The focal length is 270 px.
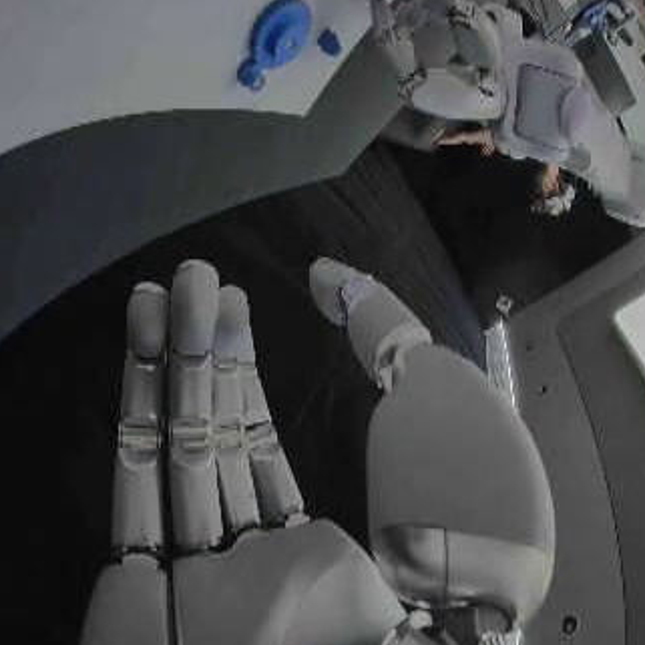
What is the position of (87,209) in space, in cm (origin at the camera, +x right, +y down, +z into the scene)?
(-20.2, -8.6, 17.5)

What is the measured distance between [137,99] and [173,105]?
38 millimetres

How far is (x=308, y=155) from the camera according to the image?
0.513 m

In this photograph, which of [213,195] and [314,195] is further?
[314,195]

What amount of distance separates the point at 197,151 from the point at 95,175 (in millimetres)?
117

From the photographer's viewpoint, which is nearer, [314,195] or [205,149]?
[205,149]

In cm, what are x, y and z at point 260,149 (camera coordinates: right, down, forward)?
(-8.7, -20.1, 35.8)

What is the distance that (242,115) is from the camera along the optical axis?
0.264m

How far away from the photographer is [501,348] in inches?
105.92

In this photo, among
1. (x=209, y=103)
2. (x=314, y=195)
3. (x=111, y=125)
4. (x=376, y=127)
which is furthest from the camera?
(x=314, y=195)

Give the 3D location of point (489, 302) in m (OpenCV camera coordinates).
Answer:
(1.975, -0.237, 2.879)

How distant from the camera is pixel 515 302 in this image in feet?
9.040

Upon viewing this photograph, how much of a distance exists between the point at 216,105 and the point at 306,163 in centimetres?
34.6

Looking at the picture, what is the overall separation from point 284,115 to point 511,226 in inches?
119.30

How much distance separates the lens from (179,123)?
202 millimetres

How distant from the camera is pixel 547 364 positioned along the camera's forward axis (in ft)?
6.771

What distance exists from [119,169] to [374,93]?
475mm

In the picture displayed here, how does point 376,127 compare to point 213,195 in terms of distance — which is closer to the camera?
point 213,195

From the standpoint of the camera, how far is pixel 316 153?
0.536 metres

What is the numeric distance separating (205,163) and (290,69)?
0.128m

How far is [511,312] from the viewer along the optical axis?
9.244 feet

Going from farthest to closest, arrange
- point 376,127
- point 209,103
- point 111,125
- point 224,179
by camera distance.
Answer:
1. point 376,127
2. point 224,179
3. point 209,103
4. point 111,125

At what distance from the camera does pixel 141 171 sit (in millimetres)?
206
